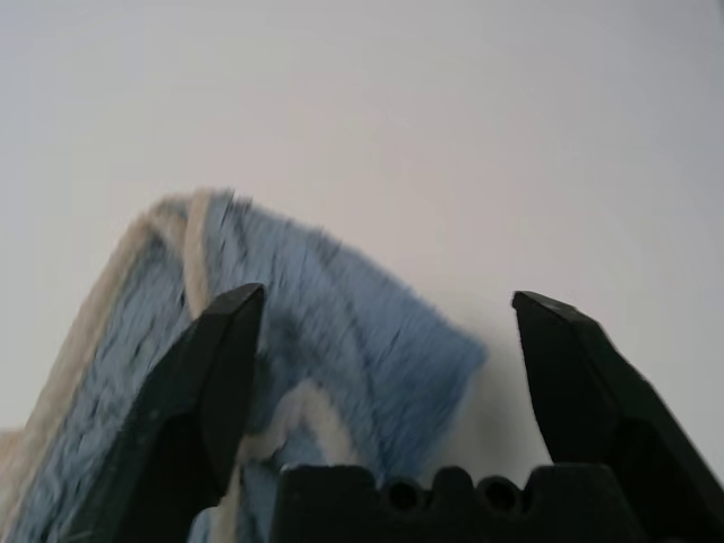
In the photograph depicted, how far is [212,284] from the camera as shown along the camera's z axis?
136 mm

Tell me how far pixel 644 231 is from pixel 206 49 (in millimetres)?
236

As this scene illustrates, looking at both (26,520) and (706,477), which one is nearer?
(706,477)

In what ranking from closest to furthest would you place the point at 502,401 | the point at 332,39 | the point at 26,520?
the point at 26,520 → the point at 502,401 → the point at 332,39

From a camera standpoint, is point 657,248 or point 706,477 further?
point 657,248

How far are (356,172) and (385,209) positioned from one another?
23 mm

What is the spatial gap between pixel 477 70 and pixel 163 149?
6.74 inches

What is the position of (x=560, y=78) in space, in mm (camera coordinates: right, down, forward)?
(118, -111, 256)

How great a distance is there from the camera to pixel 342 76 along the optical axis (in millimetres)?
227

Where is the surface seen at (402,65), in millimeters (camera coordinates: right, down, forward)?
(25, -110, 237)

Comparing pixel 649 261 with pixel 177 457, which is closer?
pixel 177 457

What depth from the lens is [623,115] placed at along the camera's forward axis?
0.826 ft

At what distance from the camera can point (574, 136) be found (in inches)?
9.37

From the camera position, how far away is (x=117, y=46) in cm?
21.1

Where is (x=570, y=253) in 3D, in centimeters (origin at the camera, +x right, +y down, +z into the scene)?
(10.0, -0.8, 20.6)

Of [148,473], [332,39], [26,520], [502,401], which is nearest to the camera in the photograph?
[148,473]

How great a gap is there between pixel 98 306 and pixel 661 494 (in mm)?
146

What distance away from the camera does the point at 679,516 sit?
0.222 feet

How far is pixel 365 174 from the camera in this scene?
0.204 meters

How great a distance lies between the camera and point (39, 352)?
15.0cm

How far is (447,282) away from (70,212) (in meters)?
0.154

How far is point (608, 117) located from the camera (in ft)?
0.817
